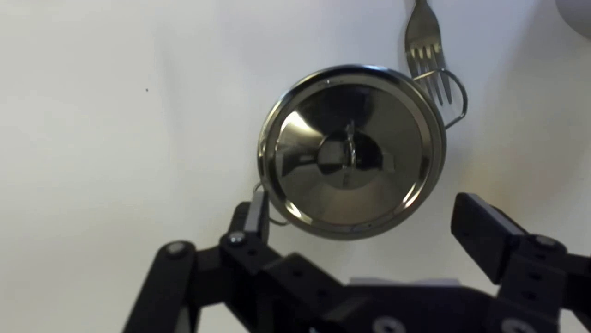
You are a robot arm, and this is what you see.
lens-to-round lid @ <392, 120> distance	6.8in.
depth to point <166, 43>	9.1in.
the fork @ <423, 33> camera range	8.8in.
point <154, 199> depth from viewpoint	10.4in.
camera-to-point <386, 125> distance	6.8in.
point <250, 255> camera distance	4.3in.
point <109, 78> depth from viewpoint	9.4in.
